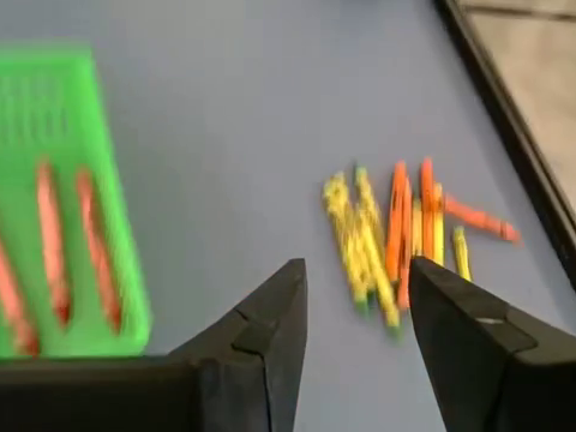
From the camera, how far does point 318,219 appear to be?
259 mm

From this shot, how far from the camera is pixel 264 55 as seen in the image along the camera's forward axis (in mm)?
307

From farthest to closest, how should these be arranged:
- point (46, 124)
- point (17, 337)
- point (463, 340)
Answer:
point (46, 124) > point (17, 337) > point (463, 340)

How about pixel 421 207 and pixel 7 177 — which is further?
pixel 421 207

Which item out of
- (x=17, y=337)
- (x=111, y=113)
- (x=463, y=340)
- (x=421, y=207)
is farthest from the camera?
(x=421, y=207)

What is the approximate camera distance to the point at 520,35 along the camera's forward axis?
199.7 centimetres

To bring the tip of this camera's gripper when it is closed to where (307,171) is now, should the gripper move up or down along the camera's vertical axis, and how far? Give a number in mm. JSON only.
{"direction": "up", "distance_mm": 49}

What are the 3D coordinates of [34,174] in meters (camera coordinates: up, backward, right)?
(0.023, -0.225, -0.139)

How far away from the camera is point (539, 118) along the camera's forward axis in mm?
1745

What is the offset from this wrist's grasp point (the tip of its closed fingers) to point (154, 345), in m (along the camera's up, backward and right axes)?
(-0.048, -0.097, -0.087)

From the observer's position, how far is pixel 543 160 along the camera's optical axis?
1.045ft

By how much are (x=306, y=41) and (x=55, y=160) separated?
0.210 meters

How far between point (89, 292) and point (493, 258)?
0.873ft

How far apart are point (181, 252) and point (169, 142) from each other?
0.246 ft

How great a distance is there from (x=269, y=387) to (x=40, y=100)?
8.25 inches

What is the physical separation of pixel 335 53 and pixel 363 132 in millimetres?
82

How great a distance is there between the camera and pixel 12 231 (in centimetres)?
21.0

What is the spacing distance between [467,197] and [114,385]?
1.013ft

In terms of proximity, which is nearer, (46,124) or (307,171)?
(46,124)

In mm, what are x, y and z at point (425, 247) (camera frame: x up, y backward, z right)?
(-22, -261, 95)

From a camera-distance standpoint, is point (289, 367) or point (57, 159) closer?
point (289, 367)

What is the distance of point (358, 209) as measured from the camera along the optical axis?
26.4cm

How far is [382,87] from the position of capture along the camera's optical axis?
0.326 metres

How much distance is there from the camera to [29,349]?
18.4cm

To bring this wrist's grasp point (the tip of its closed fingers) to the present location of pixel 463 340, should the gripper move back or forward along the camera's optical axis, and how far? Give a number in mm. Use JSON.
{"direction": "back", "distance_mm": 38}

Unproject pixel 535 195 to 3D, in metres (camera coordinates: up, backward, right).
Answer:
(0.018, -0.312, 0.210)

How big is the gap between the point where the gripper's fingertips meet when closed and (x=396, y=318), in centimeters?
14.3
